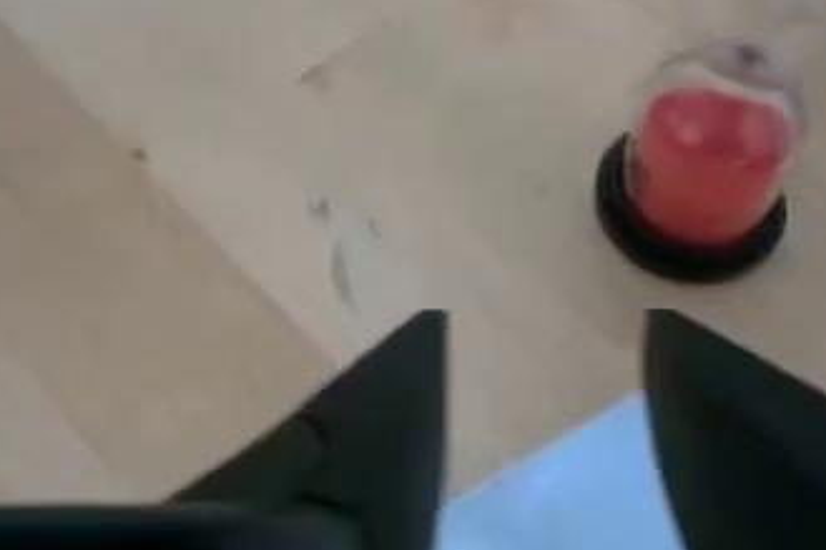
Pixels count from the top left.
### Suppose someone mistakenly exchanged the positions of the small sand timer at [739, 46] and the flat white block at [568, 548]. Would the small sand timer at [739, 46] end up on the right or left of the flat white block at [568, 548] from this camera's view?
Left

### Which side of centre, left or right, is the only one the small sand timer at [739, 46] is present in?
Right

